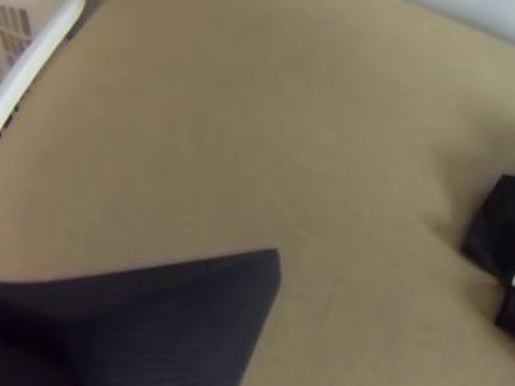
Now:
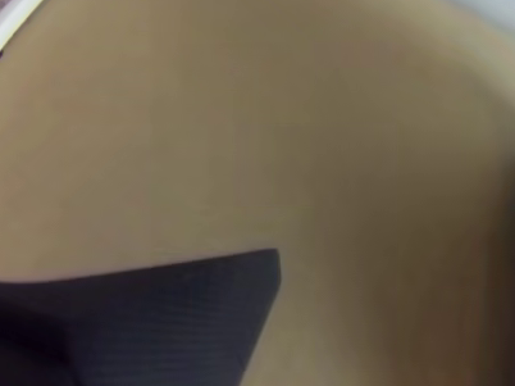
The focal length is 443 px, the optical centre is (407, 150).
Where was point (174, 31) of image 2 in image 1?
[181, 83]
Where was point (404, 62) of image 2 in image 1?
[420, 92]
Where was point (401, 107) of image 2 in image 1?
[420, 142]
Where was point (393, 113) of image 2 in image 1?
[412, 150]
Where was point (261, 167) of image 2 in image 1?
[279, 221]
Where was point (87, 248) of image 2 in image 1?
hidden
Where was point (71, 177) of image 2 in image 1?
[89, 245]
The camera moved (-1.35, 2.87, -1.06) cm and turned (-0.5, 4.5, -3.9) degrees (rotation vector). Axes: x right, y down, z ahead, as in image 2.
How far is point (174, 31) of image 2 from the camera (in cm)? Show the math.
Match in image 1: (181, 83)
Lens distortion: too large to triangulate
Depth ≈ 32.9 cm
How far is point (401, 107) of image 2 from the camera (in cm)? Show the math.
Match in image 1: (420, 142)
Lens distortion: small
Without the rotation = (420, 142) rotated by (0.5, -4.5, 3.9) degrees = (386, 138)
Disparity in y = 138 − 107 = 31 px
Pixels from centre = 138 − 150 = -12 px
Depth = (focal length × move down − pixels from centre × move ahead) ÷ disparity = (443 × 2.87 − (-12) × (-1.06)) ÷ 31 = (1271.41 − 12.72) ÷ 31 = 1258.69 ÷ 31 = 40.6 cm
